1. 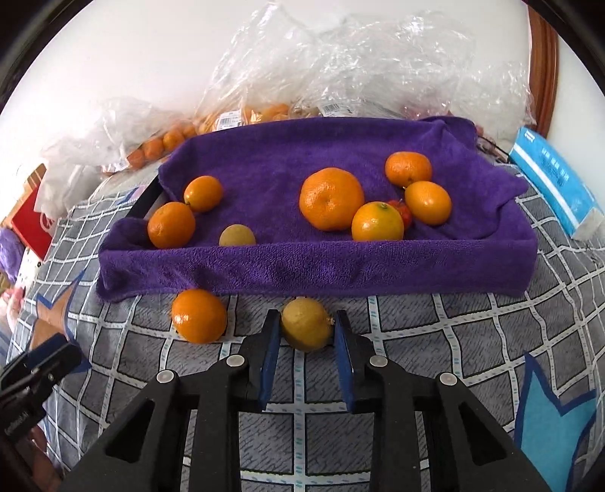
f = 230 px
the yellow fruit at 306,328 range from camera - 10 cm
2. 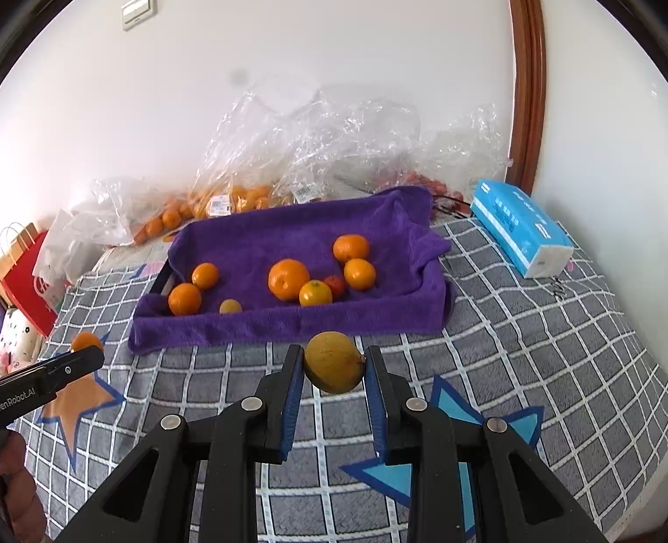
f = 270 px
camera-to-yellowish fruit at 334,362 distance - 10 cm
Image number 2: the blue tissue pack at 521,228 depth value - 27 cm
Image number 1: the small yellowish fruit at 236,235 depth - 14 cm
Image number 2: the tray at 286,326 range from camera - 24 cm
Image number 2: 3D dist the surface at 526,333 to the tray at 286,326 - 24 cm
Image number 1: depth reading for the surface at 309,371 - 11 cm
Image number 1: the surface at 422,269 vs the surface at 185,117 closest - the surface at 422,269
